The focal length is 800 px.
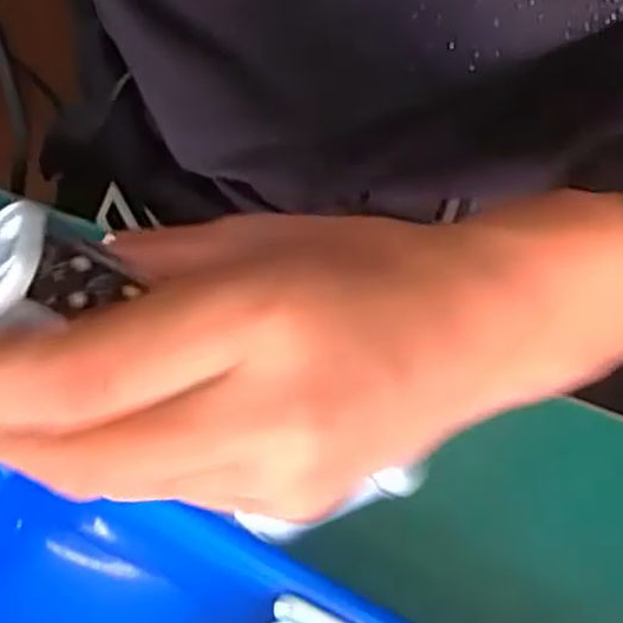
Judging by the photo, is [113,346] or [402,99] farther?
[402,99]

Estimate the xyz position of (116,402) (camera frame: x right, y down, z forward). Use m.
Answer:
(-0.040, 0.019, 0.164)

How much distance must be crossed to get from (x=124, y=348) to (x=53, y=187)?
0.951ft

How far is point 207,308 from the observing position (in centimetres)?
16.9

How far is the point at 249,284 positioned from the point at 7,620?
231 millimetres

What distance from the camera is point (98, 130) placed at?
1.426 ft

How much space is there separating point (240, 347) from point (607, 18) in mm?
141

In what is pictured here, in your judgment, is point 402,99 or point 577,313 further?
point 402,99

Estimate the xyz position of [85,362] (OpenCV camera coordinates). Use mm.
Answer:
(-45, 11, 162)

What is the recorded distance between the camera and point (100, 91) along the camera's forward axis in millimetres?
438

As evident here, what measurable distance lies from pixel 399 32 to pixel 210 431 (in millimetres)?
172

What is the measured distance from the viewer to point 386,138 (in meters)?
0.32

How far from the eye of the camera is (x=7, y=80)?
414 millimetres

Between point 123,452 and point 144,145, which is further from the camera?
point 144,145

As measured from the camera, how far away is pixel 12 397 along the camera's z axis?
0.546 feet

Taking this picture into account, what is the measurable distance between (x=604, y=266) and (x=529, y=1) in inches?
3.17

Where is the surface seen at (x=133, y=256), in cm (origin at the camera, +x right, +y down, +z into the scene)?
(-4.7, -1.4, 21.4)

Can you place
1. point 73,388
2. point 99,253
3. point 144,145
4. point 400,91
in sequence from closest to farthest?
point 73,388 < point 99,253 < point 400,91 < point 144,145

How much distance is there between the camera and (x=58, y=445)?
174mm

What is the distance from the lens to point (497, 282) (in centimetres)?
21.2

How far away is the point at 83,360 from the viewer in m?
0.16

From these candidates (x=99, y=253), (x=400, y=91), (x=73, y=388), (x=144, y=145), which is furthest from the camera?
(x=144, y=145)

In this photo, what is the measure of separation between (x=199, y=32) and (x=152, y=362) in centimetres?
20.1
